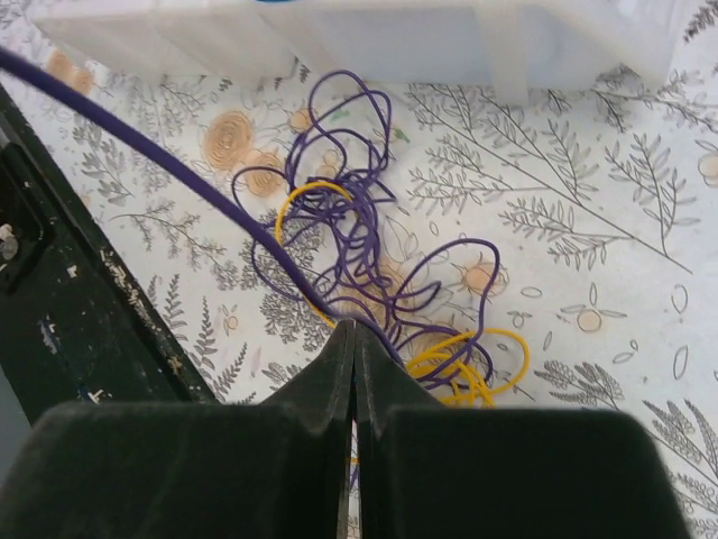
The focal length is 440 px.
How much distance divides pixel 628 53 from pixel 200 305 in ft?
0.808

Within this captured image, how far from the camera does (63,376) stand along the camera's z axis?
1.044ft

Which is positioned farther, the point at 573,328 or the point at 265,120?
the point at 265,120

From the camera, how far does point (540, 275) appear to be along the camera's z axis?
0.636ft

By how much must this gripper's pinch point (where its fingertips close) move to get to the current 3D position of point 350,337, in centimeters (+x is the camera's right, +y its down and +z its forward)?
(-0.1, -0.2, -2.6)

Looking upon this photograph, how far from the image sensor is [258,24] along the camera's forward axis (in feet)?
0.640

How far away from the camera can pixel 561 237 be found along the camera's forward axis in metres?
0.192

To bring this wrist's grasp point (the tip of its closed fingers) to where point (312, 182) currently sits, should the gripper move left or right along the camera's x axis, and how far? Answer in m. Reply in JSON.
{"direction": "left", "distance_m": 0.025}

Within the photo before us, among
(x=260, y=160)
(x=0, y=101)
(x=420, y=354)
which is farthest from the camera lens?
(x=0, y=101)

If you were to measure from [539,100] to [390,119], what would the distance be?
73mm

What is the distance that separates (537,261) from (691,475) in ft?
0.321

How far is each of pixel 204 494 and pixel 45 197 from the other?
1.383ft

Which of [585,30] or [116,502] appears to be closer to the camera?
[116,502]

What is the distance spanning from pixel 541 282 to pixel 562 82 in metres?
0.087

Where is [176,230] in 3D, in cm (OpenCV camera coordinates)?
(-12.0, -2.9, 28.9)

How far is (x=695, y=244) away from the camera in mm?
172

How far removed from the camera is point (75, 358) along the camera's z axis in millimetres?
317

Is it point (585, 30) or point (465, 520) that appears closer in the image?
point (465, 520)

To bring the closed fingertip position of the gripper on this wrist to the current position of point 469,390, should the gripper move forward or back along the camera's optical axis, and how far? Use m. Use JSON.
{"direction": "forward", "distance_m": 0.049}

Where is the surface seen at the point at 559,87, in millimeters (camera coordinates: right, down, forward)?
(89, -84, 195)

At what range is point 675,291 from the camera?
17.2 cm

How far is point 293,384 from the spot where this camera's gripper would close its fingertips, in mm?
60

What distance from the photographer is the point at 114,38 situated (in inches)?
9.77

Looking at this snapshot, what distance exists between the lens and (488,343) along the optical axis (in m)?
0.199

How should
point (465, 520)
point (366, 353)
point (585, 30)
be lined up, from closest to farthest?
point (465, 520), point (366, 353), point (585, 30)

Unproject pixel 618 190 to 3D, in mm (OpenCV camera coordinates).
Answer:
(110, -36, 186)

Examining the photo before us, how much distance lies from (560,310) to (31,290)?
38.5 centimetres
